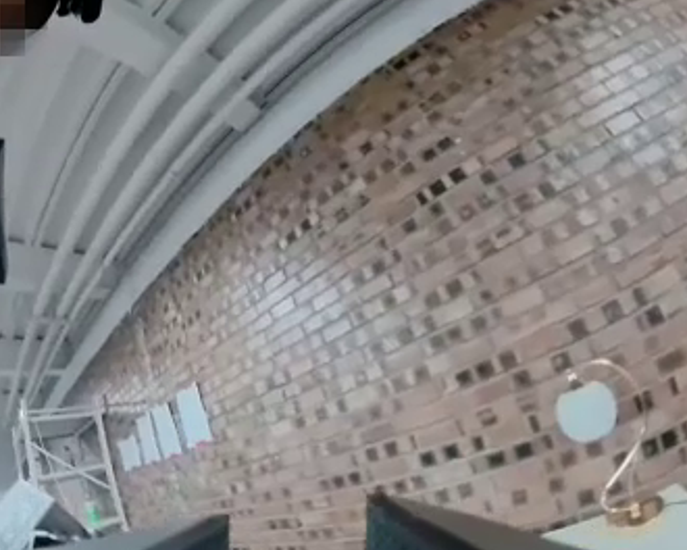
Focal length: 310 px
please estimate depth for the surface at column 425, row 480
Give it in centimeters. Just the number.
80.5
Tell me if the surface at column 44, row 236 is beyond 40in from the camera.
Yes.
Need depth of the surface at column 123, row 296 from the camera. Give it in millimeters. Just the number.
1885
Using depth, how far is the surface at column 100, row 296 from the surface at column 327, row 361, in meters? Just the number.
2.054
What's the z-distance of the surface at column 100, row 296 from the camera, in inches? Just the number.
79.0
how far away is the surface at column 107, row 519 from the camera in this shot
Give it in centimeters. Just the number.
139.3
